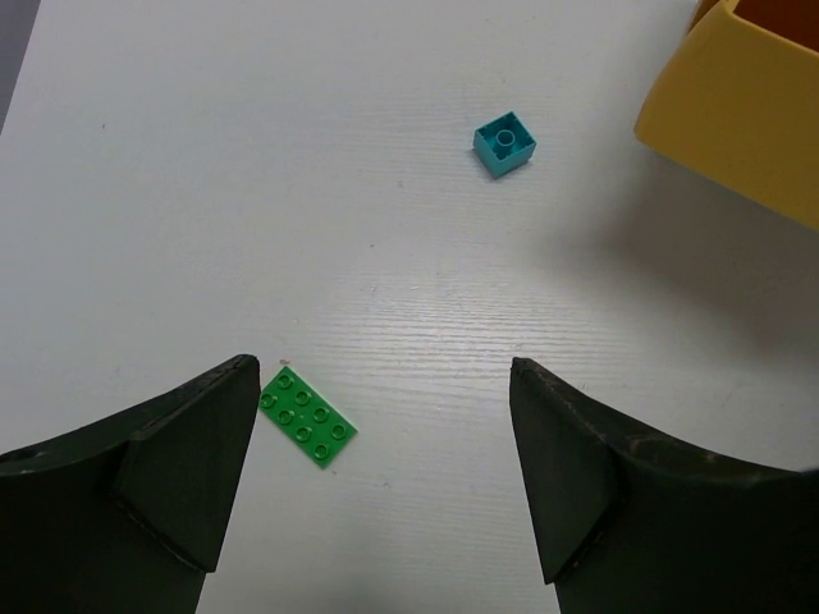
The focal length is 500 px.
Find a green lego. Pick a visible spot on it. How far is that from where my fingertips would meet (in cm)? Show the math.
Where the fingertips would meet: at (381, 368), depth ≈ 14.9 cm
Green lego: at (291, 403), depth ≈ 32.5 cm
Ahead = object depth - fingertip depth = 32.5 - 14.9 = 17.6 cm
Right of the fingertips ≈ -6.5 cm
Down from the fingertips ≈ 4.3 cm
Total distance = √(ahead² + right² + down²) = √(17.6² + (-6.5)² + 4.3²) = 19.2 cm
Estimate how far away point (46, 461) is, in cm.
7.2
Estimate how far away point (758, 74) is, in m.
0.199
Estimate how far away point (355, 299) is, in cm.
34.8
